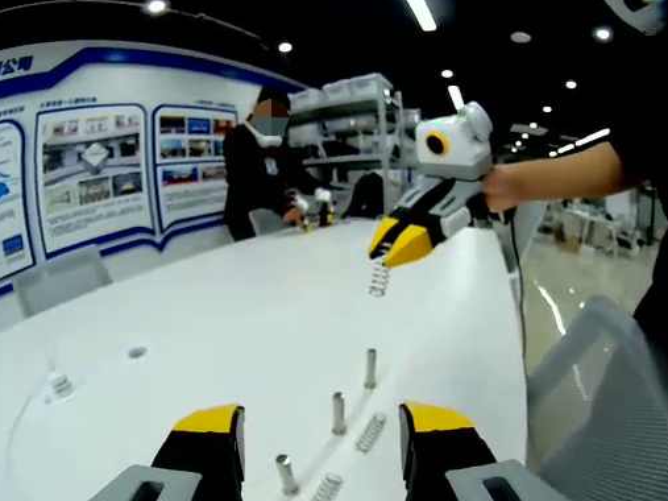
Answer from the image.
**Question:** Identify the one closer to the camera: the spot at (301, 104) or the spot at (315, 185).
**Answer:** The spot at (315, 185).

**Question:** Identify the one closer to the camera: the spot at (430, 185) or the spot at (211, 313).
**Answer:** The spot at (430, 185).

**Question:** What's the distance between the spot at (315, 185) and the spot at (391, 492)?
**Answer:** 171.3 cm.

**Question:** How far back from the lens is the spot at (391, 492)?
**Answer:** 18.0 cm.

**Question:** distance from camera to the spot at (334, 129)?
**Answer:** 374.9 cm.

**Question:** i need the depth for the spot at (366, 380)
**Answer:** 33.2 cm.

